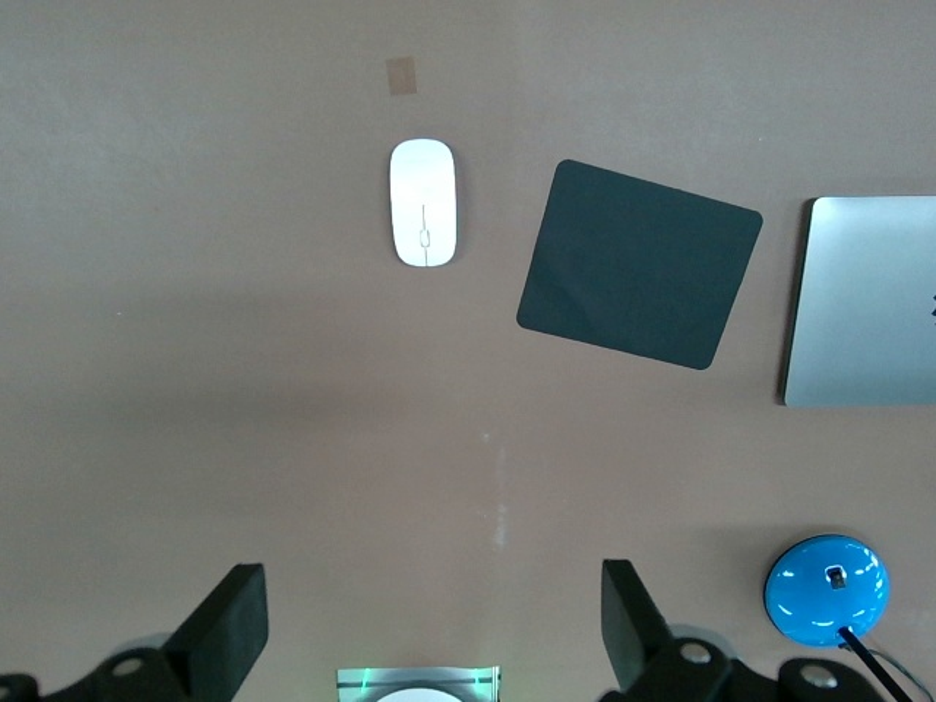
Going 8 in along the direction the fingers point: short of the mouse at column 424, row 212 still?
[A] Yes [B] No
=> A
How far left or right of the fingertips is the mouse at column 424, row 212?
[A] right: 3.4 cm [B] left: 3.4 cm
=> B
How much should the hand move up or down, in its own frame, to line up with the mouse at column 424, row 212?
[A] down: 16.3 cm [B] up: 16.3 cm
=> B
